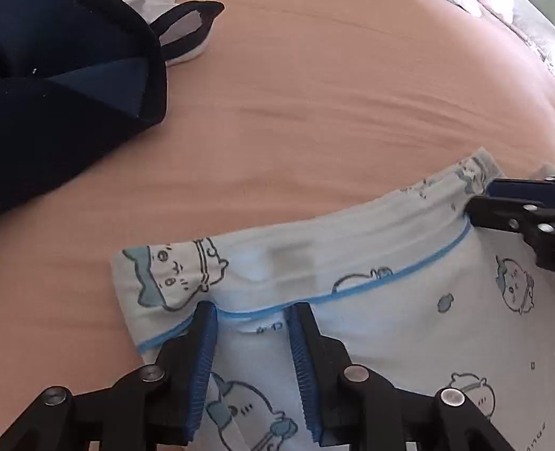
Input: What is the depth value of the point at (272,223)? Tell me briefly.
Output: 15.6 cm from the camera.
Input: How far is the point at (158,87) from where the picture was taken? Answer in a sentence.
Output: I'd say 15.8 cm.
Input: For this image, determine the depth of the point at (326,109). Tell me briefly.
Output: About 20.8 cm from the camera.
